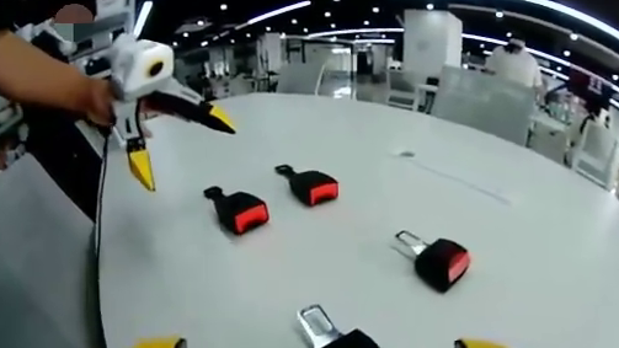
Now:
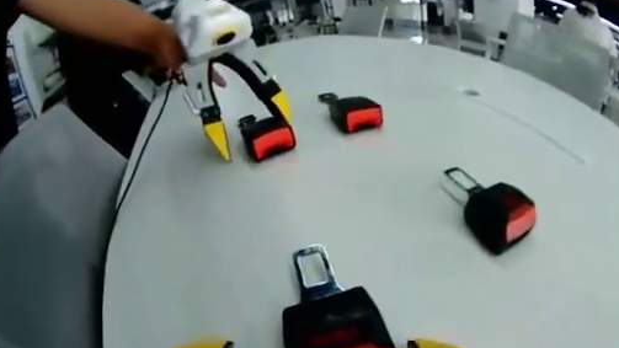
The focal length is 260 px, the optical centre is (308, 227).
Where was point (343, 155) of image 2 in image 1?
[309, 226]
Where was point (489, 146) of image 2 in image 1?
[426, 206]
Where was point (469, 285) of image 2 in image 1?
[426, 317]
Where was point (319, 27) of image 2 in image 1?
[253, 81]
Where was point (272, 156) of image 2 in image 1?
[250, 230]
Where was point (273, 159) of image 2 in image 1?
[251, 232]
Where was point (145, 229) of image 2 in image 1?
[140, 298]
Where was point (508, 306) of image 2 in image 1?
[458, 326]
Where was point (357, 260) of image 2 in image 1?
[342, 312]
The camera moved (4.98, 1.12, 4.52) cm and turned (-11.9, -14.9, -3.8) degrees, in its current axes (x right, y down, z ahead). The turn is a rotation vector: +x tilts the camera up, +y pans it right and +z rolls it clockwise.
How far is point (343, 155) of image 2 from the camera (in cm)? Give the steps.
Same point in image 1: (309, 226)
Lens distortion: small
With the camera's turn undone = (309, 226) rotated by (11.9, 14.9, 3.8) degrees = (381, 172)
Parallax in x = 381 − 343 = 38 px
Pixels from centre = 381 − 308 = 73 px
Depth = (focal length × move right − pixels from centre × move ahead) / parallax = (260 × 4.98 − 73 × 4.52) / 38 = (1294.8 − 329.96) / 38 = 964.84 / 38 = 25.4 cm
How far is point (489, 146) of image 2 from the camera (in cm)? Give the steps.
Same point in image 1: (426, 206)
Lens distortion: too large to triangulate
Depth ≈ 24.1 cm
